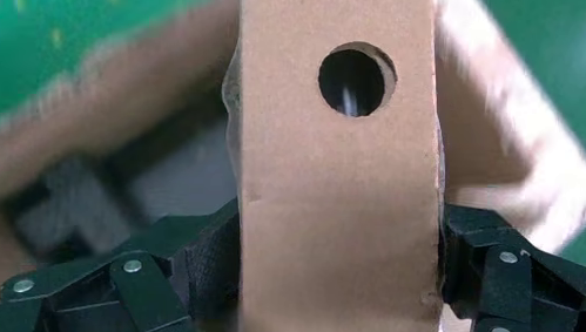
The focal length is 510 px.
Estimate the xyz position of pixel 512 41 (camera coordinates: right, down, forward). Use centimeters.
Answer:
(29.0, -16.4, 66.5)

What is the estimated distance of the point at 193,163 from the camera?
0.617 m

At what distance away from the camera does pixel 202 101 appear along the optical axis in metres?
0.619

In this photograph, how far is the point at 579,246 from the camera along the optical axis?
0.683m

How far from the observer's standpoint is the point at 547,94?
67.3cm

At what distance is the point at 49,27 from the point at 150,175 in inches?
7.79

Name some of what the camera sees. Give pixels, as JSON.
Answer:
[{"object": "box", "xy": [335, 182]}]

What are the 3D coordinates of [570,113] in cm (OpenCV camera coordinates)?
(37.5, -7.2, 67.8)

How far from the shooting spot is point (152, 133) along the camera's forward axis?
611mm

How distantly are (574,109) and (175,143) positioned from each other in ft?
1.732

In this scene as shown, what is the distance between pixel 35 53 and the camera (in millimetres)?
580

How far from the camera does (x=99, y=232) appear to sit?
0.549 m

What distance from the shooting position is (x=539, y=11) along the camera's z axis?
67.1 centimetres

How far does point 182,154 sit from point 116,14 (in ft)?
0.573
